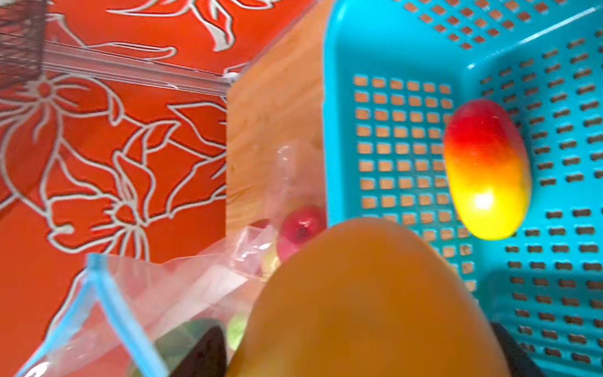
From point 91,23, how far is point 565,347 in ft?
2.226

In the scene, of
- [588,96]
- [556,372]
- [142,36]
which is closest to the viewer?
[588,96]

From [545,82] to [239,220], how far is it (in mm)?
540

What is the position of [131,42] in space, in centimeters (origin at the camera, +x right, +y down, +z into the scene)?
(-27.7, -23.2, 63.6)

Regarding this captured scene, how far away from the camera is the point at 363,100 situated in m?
0.231

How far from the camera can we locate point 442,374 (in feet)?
0.219

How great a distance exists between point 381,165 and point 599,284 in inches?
5.26

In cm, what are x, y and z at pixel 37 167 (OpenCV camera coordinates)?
(-40.7, -3.9, 65.1)

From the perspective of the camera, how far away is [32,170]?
648 millimetres

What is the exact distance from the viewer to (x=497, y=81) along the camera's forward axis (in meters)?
0.231

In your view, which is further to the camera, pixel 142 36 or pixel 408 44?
pixel 142 36

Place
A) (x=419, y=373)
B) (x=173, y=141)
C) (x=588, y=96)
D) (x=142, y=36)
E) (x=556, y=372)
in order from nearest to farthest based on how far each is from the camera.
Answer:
(x=419, y=373)
(x=588, y=96)
(x=556, y=372)
(x=142, y=36)
(x=173, y=141)

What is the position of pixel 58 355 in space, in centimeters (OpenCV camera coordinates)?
(-13.2, 8.5, 24.5)

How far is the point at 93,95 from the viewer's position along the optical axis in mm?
691

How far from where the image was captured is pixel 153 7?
536 mm

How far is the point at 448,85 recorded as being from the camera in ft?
0.827

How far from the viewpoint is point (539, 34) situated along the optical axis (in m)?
0.204

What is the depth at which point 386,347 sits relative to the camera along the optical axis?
69 millimetres

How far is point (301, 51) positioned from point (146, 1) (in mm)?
228

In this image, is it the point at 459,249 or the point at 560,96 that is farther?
the point at 459,249

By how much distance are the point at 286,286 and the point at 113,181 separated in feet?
2.277

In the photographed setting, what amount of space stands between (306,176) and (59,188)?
435 mm

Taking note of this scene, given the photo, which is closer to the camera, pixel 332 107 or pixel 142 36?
pixel 332 107
